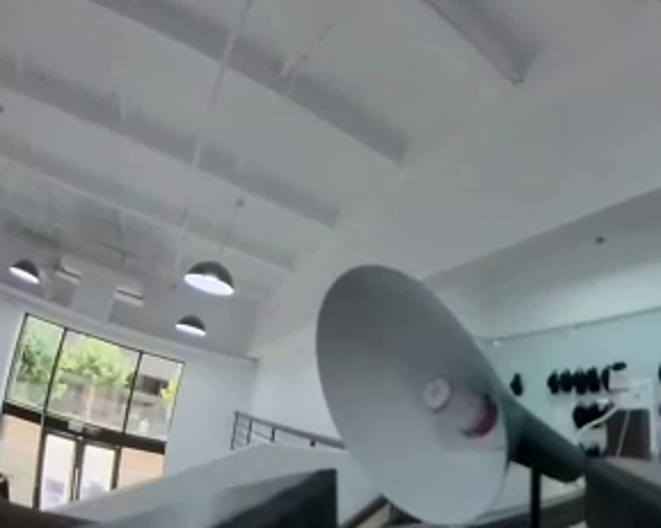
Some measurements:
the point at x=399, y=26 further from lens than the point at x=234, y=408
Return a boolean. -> False
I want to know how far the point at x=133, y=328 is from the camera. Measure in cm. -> 611 centimeters.
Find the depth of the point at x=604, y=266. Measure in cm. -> 277 centimeters.
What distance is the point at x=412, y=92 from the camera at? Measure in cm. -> 283 centimeters.
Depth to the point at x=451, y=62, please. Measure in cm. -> 236 centimeters.
